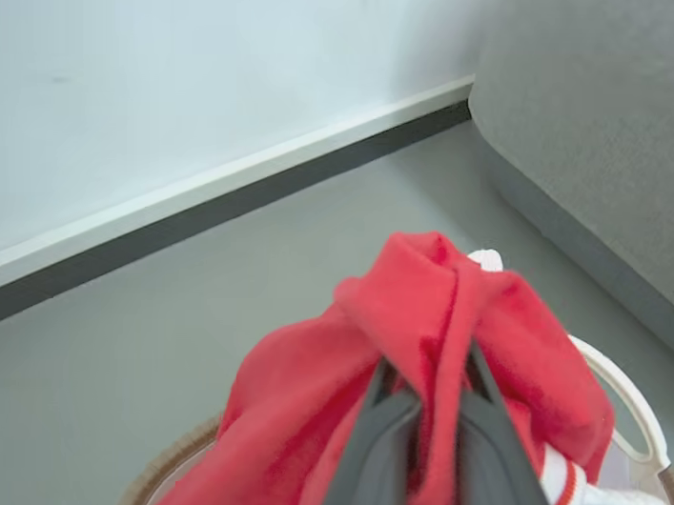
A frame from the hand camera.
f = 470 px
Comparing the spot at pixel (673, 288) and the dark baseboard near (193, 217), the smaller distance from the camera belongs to the spot at pixel (673, 288).
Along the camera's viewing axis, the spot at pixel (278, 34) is 448 millimeters out.
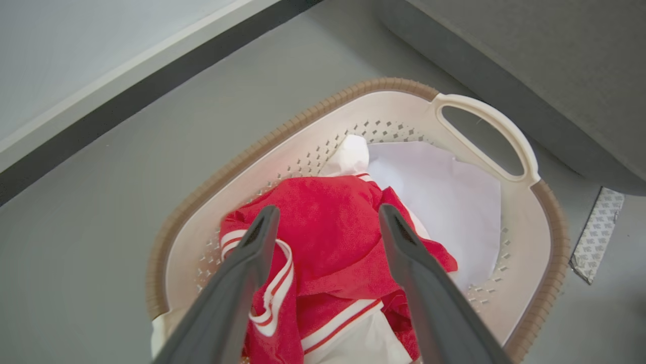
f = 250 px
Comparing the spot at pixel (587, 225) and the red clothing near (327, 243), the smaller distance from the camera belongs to the red clothing near (327, 243).
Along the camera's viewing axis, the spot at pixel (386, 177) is 296 millimeters out.
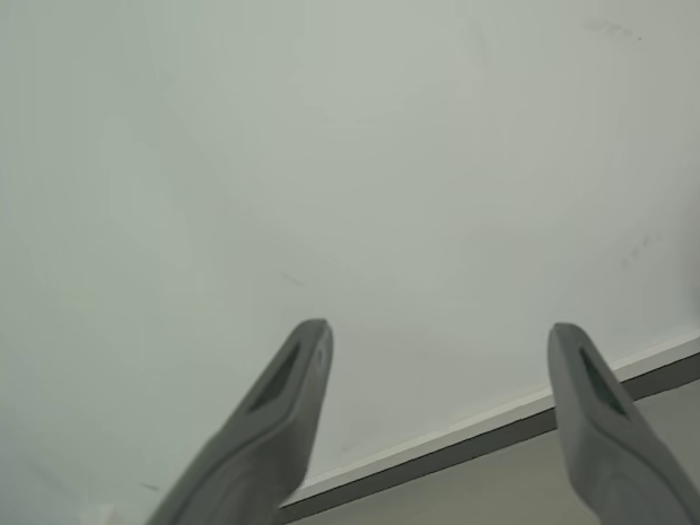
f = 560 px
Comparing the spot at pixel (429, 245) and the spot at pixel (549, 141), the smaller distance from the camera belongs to the spot at pixel (549, 141).
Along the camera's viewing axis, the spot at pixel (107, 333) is 787 millimeters out.
